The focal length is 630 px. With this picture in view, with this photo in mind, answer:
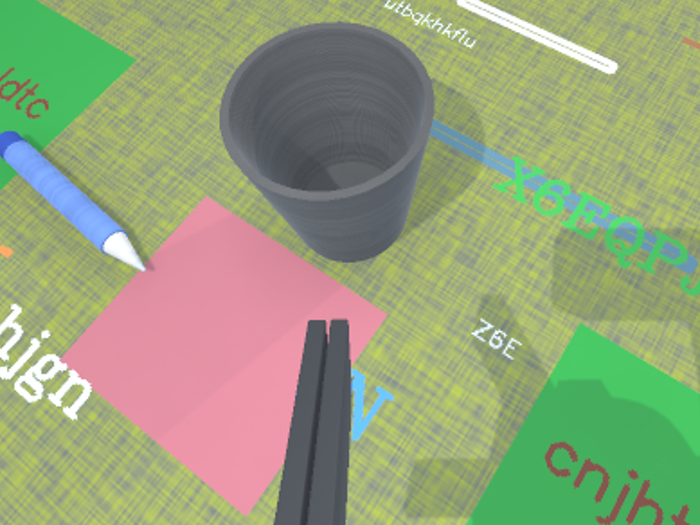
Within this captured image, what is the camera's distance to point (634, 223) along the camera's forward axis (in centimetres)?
26.3

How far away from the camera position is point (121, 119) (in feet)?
1.02

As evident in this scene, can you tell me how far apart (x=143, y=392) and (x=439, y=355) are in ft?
0.39

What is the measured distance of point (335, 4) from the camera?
1.066ft

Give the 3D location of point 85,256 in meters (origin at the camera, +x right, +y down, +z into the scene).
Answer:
(-0.115, -0.004, 0.285)

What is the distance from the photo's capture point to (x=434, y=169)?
0.28 meters

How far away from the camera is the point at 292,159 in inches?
10.33

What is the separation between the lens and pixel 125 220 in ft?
0.95

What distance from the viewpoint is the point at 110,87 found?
319 millimetres

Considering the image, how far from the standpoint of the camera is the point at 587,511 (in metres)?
0.23

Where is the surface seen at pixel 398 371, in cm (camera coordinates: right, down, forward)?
(1.9, 4.2, 25.1)
